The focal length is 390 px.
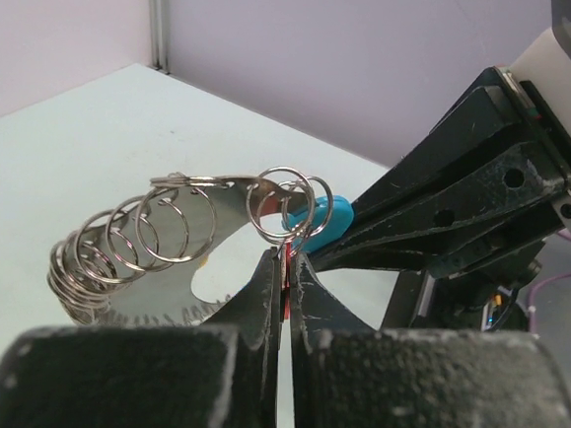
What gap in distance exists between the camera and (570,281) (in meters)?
0.608

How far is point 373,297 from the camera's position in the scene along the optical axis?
52.0 centimetres

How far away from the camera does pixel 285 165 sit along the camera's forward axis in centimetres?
70.9

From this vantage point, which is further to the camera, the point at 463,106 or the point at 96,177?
the point at 96,177

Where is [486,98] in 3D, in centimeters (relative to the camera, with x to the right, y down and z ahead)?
(8.3, -4.8, 15.7)

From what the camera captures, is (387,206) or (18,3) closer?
(387,206)

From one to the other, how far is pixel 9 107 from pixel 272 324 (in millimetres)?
787

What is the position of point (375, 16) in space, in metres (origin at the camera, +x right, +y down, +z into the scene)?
(0.161, -0.355, 0.684)

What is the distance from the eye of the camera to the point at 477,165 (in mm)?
168

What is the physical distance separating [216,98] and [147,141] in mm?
220

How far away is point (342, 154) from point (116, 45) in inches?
21.22

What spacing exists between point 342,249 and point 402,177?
0.046m

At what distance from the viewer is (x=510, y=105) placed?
6.22 inches

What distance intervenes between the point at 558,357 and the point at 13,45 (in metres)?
0.943

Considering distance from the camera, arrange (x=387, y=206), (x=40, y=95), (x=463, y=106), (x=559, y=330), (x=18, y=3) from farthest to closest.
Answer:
(x=40, y=95)
(x=18, y=3)
(x=559, y=330)
(x=387, y=206)
(x=463, y=106)

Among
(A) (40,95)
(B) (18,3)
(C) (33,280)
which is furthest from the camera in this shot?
(A) (40,95)

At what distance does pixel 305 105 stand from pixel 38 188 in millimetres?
536

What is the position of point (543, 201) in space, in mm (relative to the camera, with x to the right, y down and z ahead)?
(115, -6, 168)

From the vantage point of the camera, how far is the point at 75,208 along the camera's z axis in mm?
544

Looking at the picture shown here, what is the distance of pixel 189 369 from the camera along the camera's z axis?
3.3 cm

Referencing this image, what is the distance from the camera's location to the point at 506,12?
0.591 meters

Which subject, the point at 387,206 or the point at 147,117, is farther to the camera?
the point at 147,117

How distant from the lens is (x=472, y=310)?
513 mm
